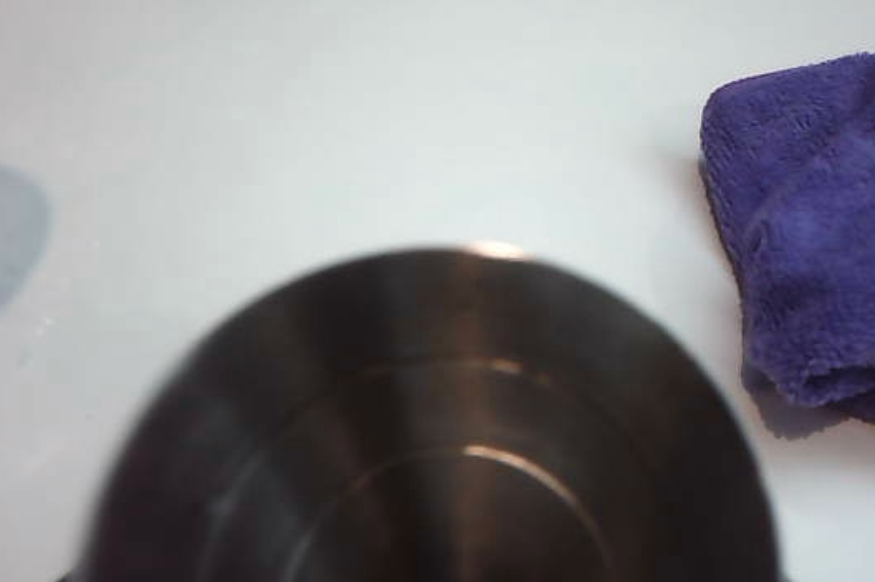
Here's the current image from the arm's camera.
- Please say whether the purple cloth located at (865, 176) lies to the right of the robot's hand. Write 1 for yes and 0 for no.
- 1
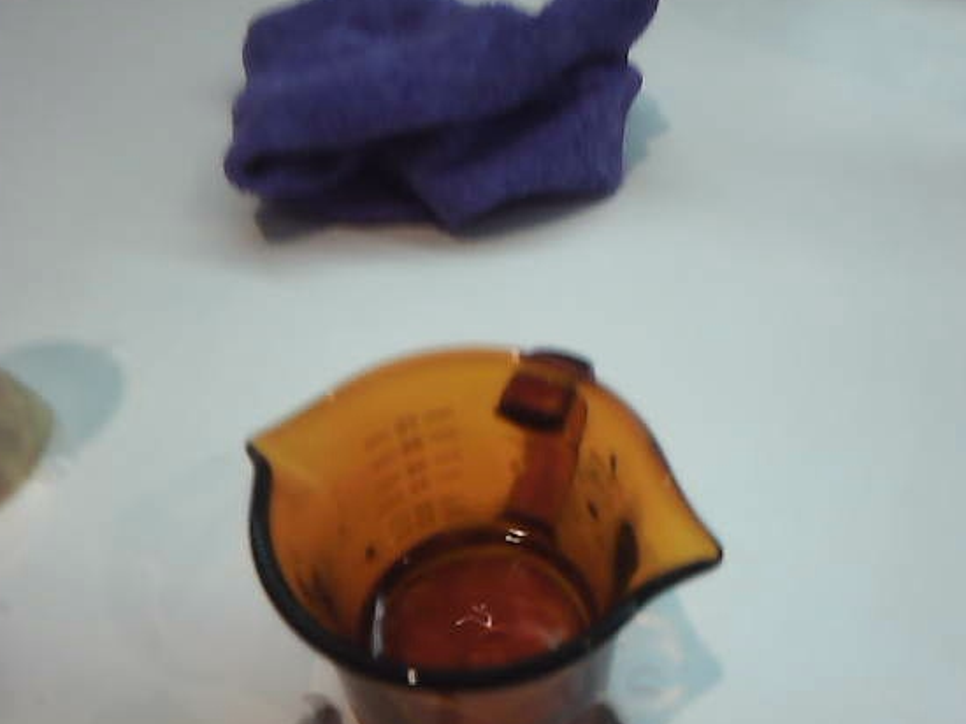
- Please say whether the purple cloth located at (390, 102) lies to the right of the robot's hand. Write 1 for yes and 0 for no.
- 0
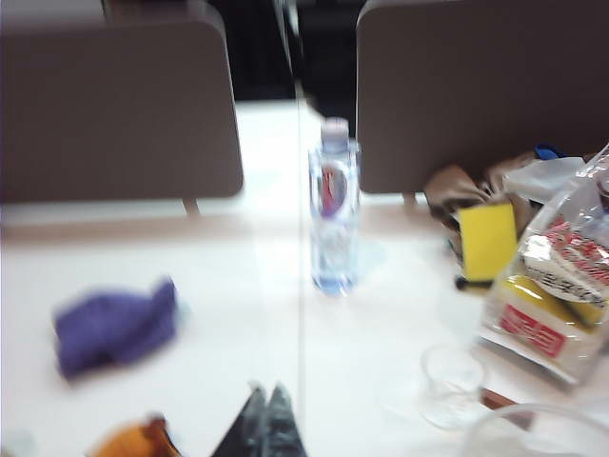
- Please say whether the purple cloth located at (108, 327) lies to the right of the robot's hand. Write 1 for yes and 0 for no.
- 0
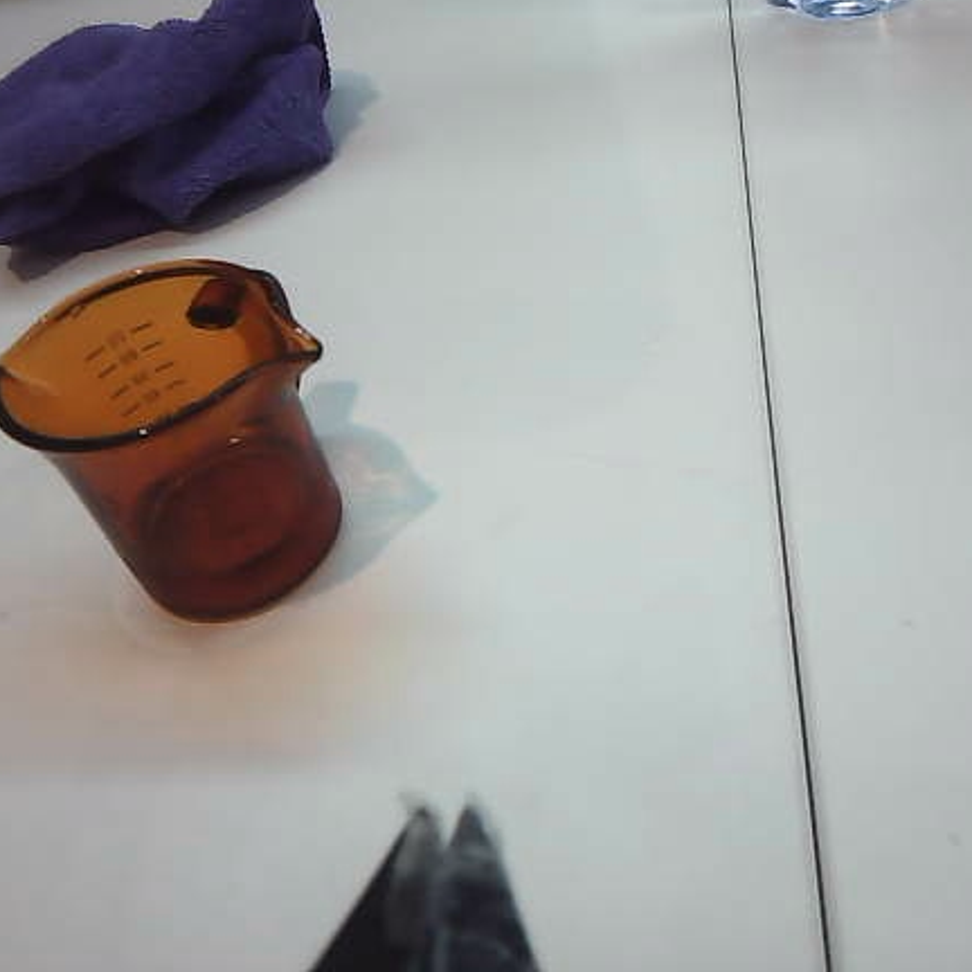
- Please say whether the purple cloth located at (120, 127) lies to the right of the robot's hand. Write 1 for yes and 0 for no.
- 0
